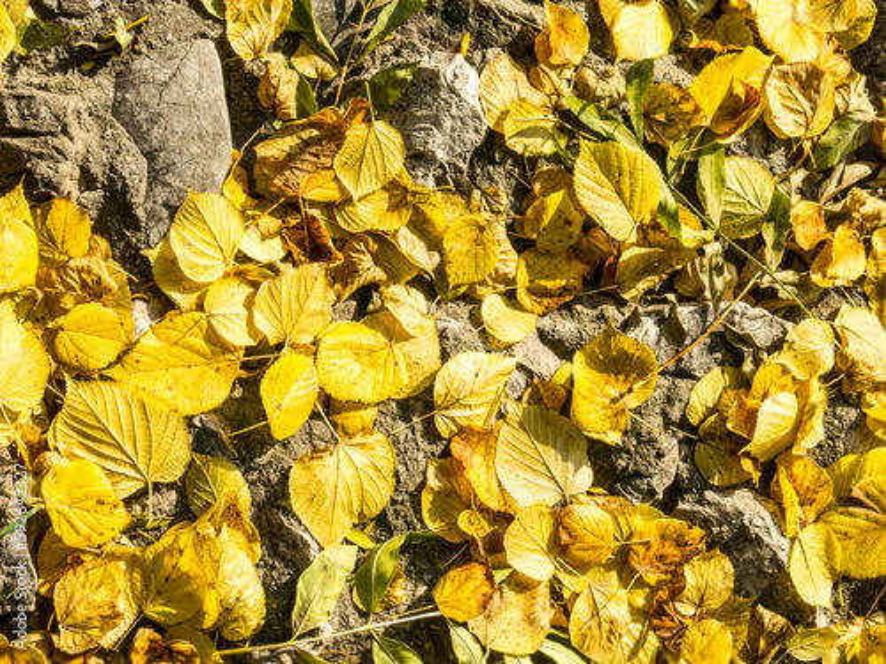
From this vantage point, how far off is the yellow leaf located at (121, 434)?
51.0 centimeters

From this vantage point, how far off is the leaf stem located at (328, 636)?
53.4 centimeters

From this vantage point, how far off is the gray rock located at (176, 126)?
53.9 centimeters

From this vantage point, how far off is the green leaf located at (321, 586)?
52.5 centimeters

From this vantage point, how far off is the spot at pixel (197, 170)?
54.0 centimeters

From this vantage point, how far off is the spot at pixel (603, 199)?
58.7 centimeters

